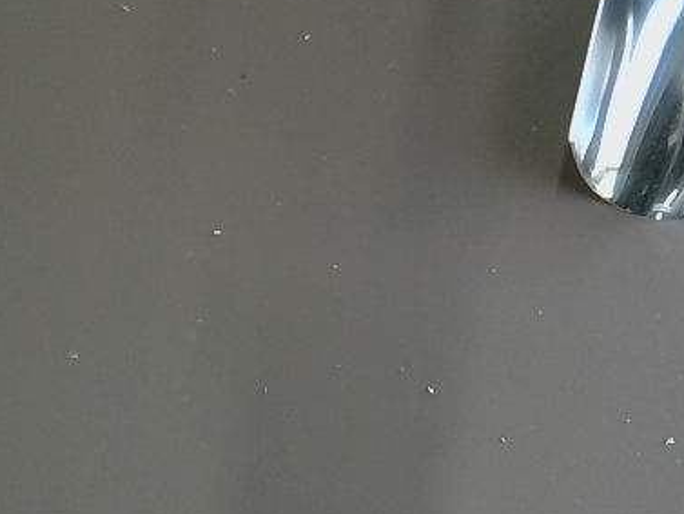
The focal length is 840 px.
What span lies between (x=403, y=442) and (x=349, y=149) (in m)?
0.130

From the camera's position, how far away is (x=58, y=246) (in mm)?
396

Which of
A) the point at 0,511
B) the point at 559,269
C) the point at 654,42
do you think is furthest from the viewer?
the point at 0,511

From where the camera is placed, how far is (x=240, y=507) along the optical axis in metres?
0.369

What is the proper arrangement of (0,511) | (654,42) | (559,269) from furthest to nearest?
(0,511) → (559,269) → (654,42)

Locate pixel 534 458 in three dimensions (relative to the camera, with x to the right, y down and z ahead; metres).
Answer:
(0.081, 0.085, 0.346)

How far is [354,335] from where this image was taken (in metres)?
0.366

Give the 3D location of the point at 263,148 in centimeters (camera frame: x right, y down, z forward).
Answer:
(-3.4, -4.8, 38.1)

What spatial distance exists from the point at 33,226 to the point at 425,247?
0.179 m

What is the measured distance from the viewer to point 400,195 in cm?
36.7

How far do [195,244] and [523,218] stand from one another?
0.146 meters

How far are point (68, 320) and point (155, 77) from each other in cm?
11.6

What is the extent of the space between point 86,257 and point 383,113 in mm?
149

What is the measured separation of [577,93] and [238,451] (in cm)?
21.4

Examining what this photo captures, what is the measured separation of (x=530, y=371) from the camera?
0.350 m

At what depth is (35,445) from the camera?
0.390 meters

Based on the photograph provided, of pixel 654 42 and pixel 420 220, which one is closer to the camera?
pixel 654 42

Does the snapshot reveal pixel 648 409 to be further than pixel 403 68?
No

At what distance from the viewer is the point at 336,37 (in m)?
0.379

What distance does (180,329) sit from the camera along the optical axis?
38.1cm

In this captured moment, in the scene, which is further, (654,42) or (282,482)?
(282,482)

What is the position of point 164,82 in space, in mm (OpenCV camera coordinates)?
(-79, -78, 393)

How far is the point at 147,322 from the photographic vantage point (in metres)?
0.385
